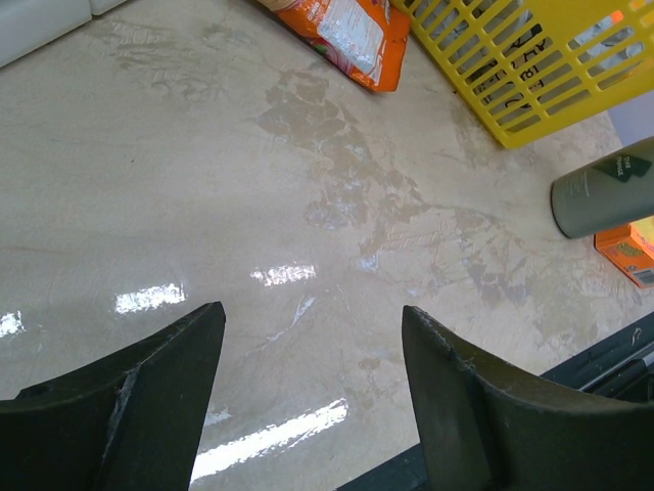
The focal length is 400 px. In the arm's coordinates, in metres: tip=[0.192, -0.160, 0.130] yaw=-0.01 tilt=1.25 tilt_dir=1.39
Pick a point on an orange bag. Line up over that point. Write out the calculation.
Orange bag: at (360, 35)
Where the gripper would land: (230, 349)
Gap right in the picture: about 0.083 m
Gap up in the picture: about 0.277 m
Picture right, in the arm's axes = (cos(yaw), sin(yaw)) = (cos(-0.01), sin(-0.01)) = (1.000, -0.010)
Picture up, in the arm's axes = (-sin(yaw), cos(yaw)) = (0.010, 1.000)
Move = gap right * picture right + gap up * picture up = 0.083 * (1.000, -0.010) + 0.277 * (0.010, 1.000) = (0.086, 0.276) m
Goal = tip + move = (0.192, -0.160) + (0.086, 0.276) = (0.278, 0.116) m
Distance to move = sqrt(0.086^2 + 0.276^2) = 0.289 m
Lined up already (within 0.02 m)? 0.289 >= 0.02, so no
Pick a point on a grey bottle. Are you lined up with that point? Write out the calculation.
Grey bottle: at (605, 194)
Where the gripper would land: (230, 349)
Gap right in the picture: about 0.366 m
Gap up in the picture: about 0.172 m
Picture right, in the arm's axes = (cos(yaw), sin(yaw)) = (cos(-0.01), sin(-0.01)) = (1.000, -0.010)
Picture up, in the arm's axes = (-sin(yaw), cos(yaw)) = (0.010, 1.000)
Move = gap right * picture right + gap up * picture up = 0.366 * (1.000, -0.010) + 0.172 * (0.010, 1.000) = (0.368, 0.168) m
Goal = tip + move = (0.192, -0.160) + (0.368, 0.168) = (0.560, 0.008) m
Distance to move = sqrt(0.368^2 + 0.168^2) = 0.405 m
Lined up (within 0.02 m)? 0.405 >= 0.02, so no
